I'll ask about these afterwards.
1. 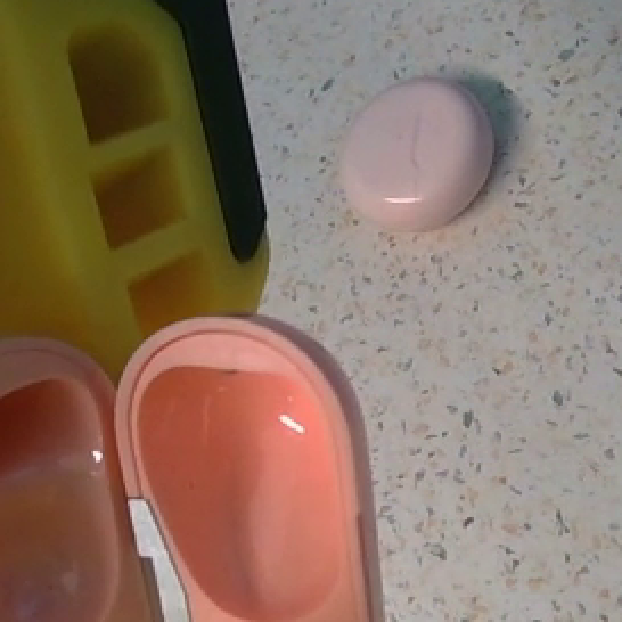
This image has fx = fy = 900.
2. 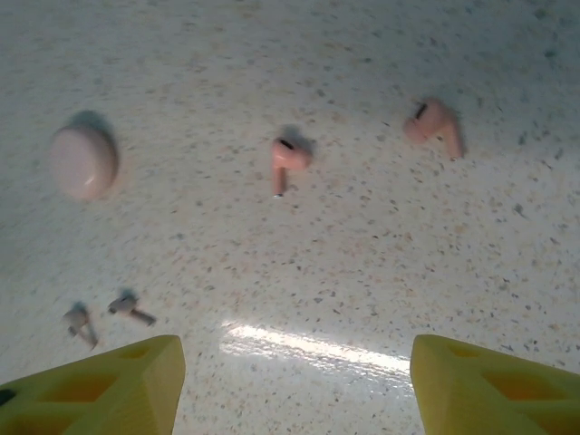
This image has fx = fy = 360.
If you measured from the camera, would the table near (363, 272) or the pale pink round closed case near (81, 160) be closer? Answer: table
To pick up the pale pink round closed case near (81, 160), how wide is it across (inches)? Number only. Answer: 1.7
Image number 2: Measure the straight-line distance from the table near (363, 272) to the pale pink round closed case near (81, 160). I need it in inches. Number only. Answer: 7.4
